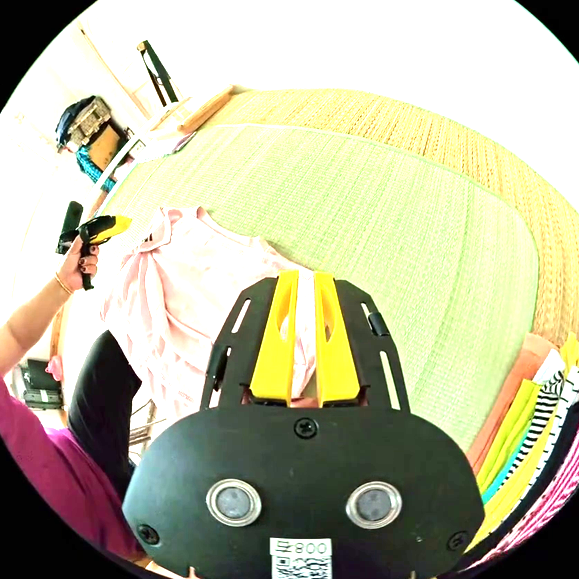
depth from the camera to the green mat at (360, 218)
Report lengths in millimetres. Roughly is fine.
402 mm
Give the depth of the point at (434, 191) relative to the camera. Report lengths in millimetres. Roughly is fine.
363 mm
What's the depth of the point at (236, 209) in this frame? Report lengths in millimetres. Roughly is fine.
499 mm
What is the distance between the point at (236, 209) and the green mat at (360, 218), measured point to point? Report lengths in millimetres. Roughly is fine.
330 mm
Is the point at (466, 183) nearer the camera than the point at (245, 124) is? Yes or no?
Yes
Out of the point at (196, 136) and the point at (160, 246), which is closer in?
The point at (160, 246)
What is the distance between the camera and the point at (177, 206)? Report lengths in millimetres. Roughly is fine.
581 mm
